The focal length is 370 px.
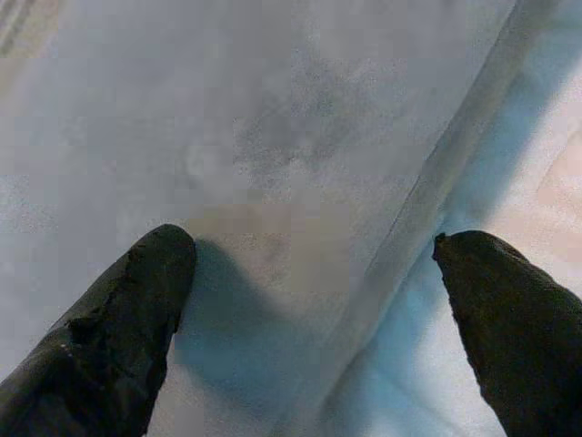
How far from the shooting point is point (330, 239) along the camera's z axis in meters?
0.107

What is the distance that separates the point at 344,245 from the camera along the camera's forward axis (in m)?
0.107

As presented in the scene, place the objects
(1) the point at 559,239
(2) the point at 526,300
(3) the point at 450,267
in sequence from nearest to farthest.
(2) the point at 526,300 < (3) the point at 450,267 < (1) the point at 559,239

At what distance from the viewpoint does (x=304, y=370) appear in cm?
10.4

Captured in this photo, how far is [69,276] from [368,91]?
0.105 meters

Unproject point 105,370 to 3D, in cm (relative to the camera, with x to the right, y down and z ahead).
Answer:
(-3.1, 2.5, 6.0)

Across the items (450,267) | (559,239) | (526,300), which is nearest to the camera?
(526,300)

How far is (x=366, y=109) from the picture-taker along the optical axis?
0.111 m

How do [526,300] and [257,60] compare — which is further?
[257,60]

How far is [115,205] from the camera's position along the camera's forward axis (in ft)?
0.369

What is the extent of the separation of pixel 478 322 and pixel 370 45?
0.281 feet

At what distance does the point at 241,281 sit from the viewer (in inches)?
4.12

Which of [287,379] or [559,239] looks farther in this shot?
[559,239]

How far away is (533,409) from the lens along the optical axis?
6.7 cm

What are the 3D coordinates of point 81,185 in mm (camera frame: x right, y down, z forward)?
(-67, -10, 116)

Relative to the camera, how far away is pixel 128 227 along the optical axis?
0.110 meters

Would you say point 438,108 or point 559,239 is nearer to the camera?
point 438,108

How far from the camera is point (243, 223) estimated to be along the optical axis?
4.27 inches

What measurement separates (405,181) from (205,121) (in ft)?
0.211

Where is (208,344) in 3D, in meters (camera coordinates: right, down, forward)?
(-0.023, 0.035, 0.101)

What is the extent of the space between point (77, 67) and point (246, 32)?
5.8cm

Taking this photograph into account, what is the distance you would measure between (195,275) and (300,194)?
0.038 metres
